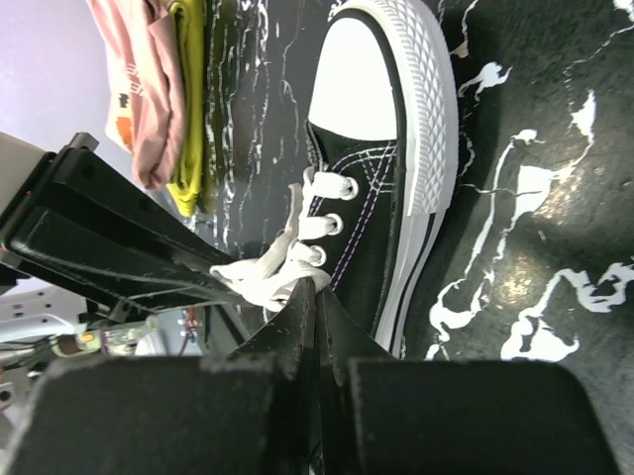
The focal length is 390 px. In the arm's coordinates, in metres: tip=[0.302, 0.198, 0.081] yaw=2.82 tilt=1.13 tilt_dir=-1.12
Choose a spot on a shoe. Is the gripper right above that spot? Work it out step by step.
Shoe: at (360, 235)
Going straight down, the gripper lands at: (440, 266)
Error right in the image ≈ -0.009 m
Error up in the image ≈ 0.018 m
Image right, in the arm's axes = (cos(yaw), sin(yaw)) = (cos(2.82), sin(2.82)) = (-0.949, 0.316)
Image up, in the arm's axes = (-sin(yaw), cos(yaw)) = (-0.316, -0.949)
Move = error right × image right + error up × image up = -0.009 × (-0.949, 0.316) + 0.018 × (-0.316, -0.949) = (0.003, -0.020) m
New position = tip + move = (0.302, 0.198) + (0.003, -0.020) = (0.305, 0.178) m
Distance to move = √(0.003² + (-0.020)²) = 0.02022 m
Lined up (within 0.02 m)? 0.02022 ≥ 0.02, so no
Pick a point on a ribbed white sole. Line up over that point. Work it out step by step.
Ribbed white sole: at (412, 30)
Going straight down, the gripper lands at: (440, 266)
Error right in the image ≈ 0.012 m (as if seen from straight overhead; perspective puts the point's pixel left of the landing spot)
Error up in the image ≈ 0.097 m
Image right, in the arm's axes = (cos(yaw), sin(yaw)) = (cos(2.82), sin(2.82)) = (-0.949, 0.316)
Image up, in the arm's axes = (-sin(yaw), cos(yaw)) = (-0.316, -0.949)
Move = error right × image right + error up × image up = 0.012 × (-0.949, 0.316) + 0.097 × (-0.316, -0.949) = (-0.042, -0.088) m
New position = tip + move = (0.302, 0.198) + (-0.042, -0.088) = (0.260, 0.110) m
Distance to move = √((-0.042)² + (-0.088)²) = 0.098 m
Lined up to begin with (within 0.02 m)? 0.098 ≥ 0.02, so no
